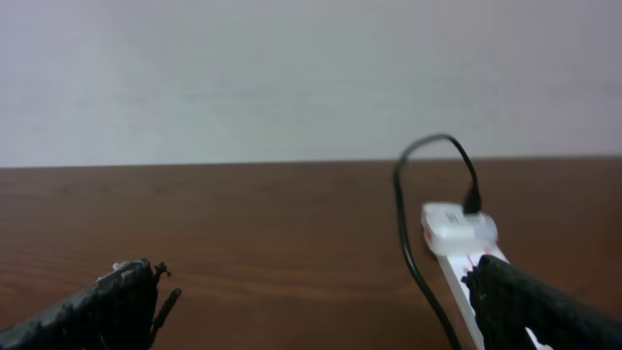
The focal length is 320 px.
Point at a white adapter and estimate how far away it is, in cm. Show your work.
Position in the image: (459, 233)
Edges: (459, 205), (459, 254)
Apparent span = 254 - 205 = 49 px
Physical span ≈ 5.4 cm
Distance = focal length * physical span / apparent span = 320 * 5.4 / 49 = 35.3 cm
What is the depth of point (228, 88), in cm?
59.4
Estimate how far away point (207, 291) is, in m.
0.357
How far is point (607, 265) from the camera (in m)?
0.347
